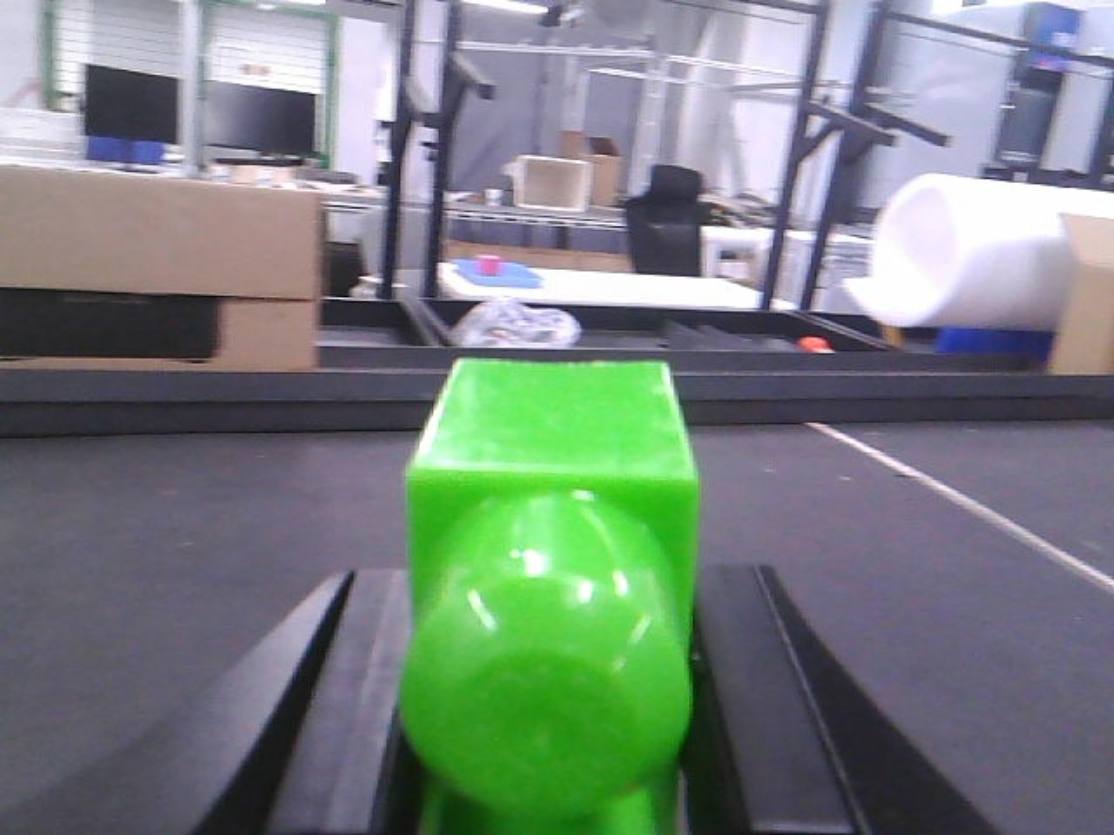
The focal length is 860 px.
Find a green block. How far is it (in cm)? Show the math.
Position in the image: (554, 472)
Endpoints: (412, 592), (693, 603)
Apparent size = sqrt((693 - 412)^2 + (603 - 592)^2) = 281 px
Real size ≈ 3.2 cm
Distance from the camera = focal length * real size / apparent size = 860 * 3.2 / 281 = 9.8 cm
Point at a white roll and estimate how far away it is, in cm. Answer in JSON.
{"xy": [975, 253], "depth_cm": 170.3}
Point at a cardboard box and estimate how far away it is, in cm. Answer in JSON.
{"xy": [159, 261], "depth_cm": 88.1}
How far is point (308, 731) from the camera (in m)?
0.10
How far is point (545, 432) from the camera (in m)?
0.11
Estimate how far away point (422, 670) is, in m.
0.09
